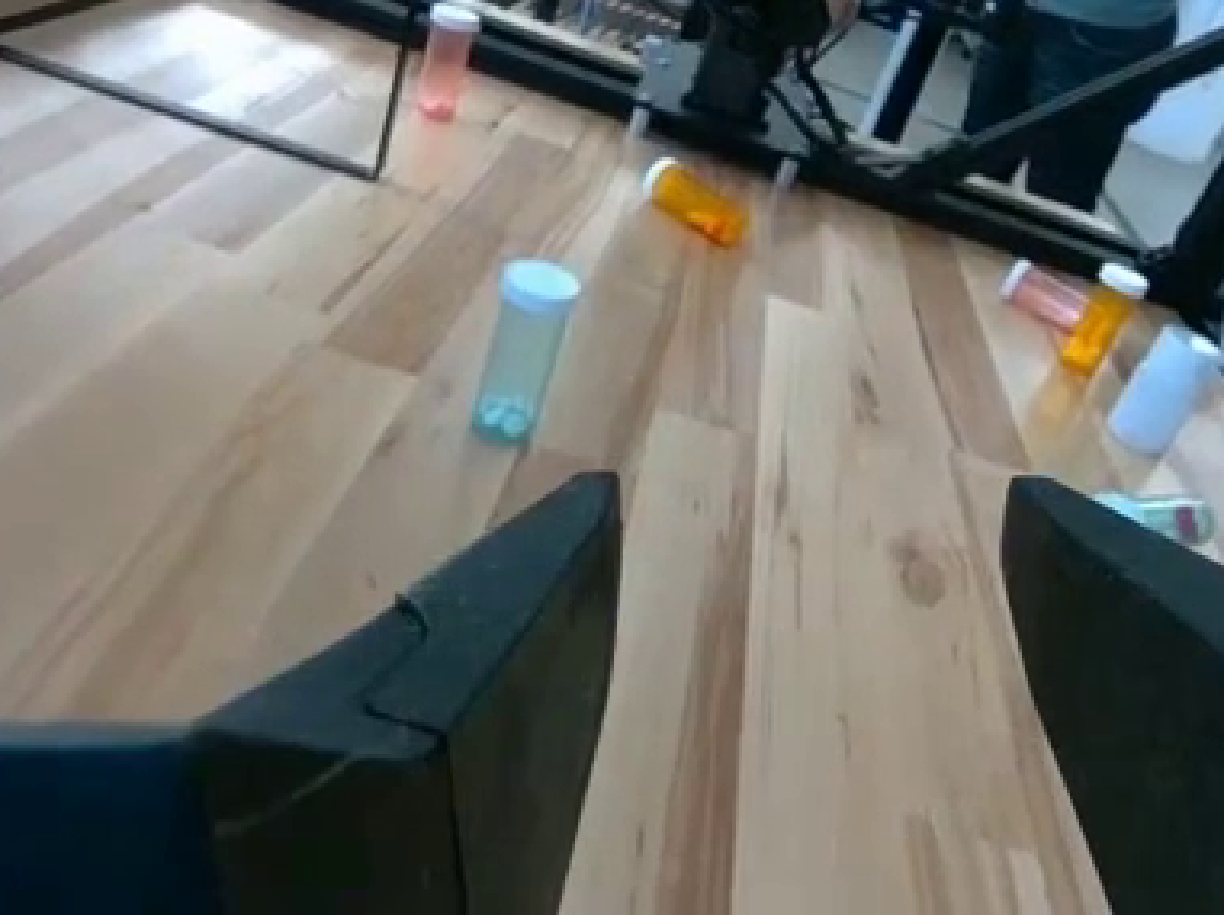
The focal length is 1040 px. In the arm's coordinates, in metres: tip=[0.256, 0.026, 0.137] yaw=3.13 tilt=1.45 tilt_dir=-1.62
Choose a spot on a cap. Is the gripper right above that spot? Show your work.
Cap: pixel (541, 287)
Spot straight below the gripper: below the picture
Offset right in the picture ~ -0.049 m
Offset up in the picture ~ 0.231 m
Picture right, in the arm's axes = (cos(yaw), sin(yaw)) = (cos(3.13), sin(3.13)) = (-1.000, 0.012)
Picture up, in the arm's axes = (-sin(yaw), cos(yaw)) = (-0.012, -1.000)
Move = offset right * picture right + offset up * picture up = -0.049 * (-1.000, 0.012) + 0.231 * (-0.012, -1.000) = (0.046, -0.232) m
Goal = tip + move = (0.256, 0.026) + (0.046, -0.232) = (0.302, -0.206) m
Distance to move = sqrt(0.046**2 + (-0.232)**2) = 0.237 m
Lined up (within 0.02 m)? 0.237 >= 0.02, so no
